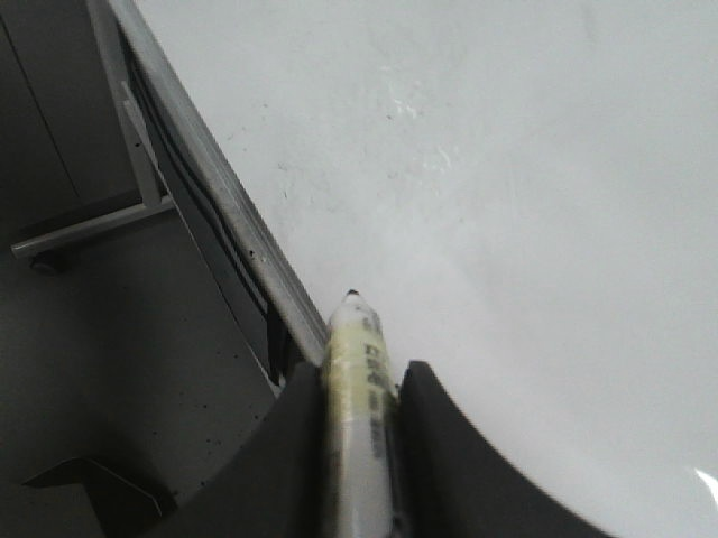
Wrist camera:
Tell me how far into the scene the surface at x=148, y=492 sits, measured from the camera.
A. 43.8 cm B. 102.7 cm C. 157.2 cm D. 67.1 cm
B
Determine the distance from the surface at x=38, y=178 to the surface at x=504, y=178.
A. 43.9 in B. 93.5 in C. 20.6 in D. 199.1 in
A
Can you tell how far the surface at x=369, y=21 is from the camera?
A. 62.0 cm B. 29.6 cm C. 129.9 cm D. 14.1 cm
B
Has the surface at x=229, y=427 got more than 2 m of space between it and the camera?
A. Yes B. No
B
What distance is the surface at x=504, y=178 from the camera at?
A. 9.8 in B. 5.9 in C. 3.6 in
A
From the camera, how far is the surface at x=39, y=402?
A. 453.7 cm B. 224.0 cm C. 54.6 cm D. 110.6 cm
D
